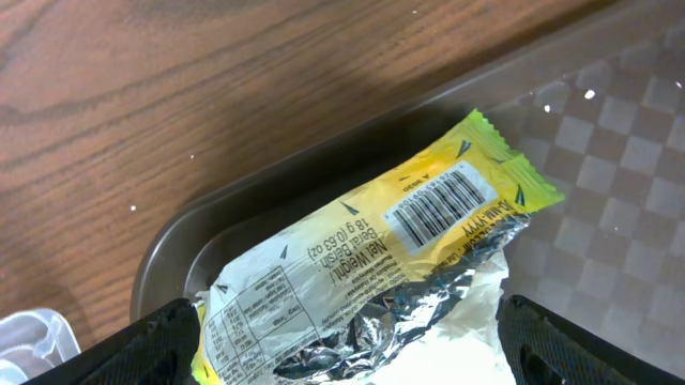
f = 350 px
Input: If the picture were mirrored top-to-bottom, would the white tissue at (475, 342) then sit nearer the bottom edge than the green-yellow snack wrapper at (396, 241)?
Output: no
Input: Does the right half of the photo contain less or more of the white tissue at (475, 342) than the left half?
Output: more
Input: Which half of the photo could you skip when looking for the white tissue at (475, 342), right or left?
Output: left
